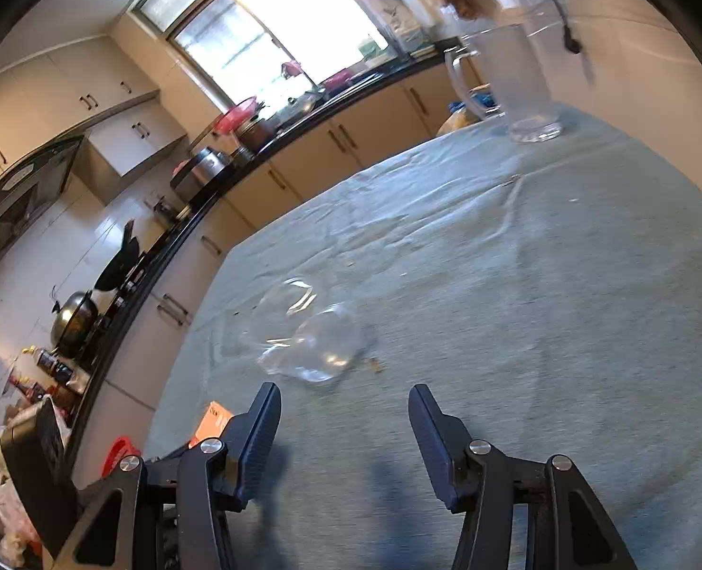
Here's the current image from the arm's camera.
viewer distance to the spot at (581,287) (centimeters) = 14.2
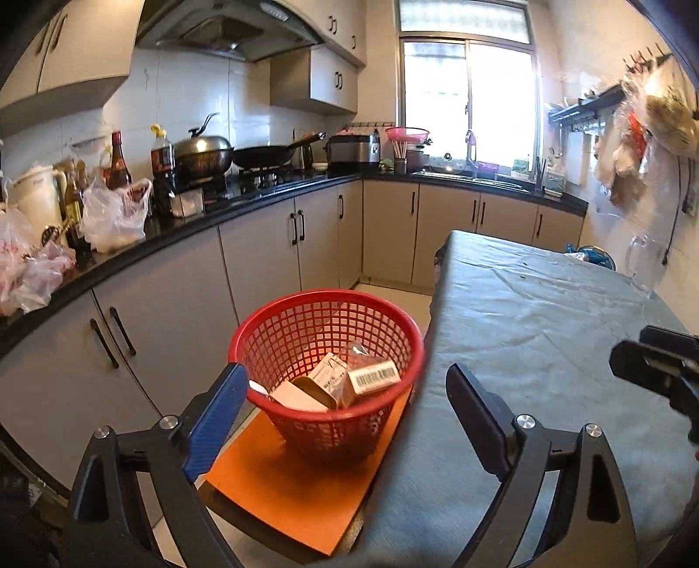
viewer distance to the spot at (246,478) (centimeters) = 28.3
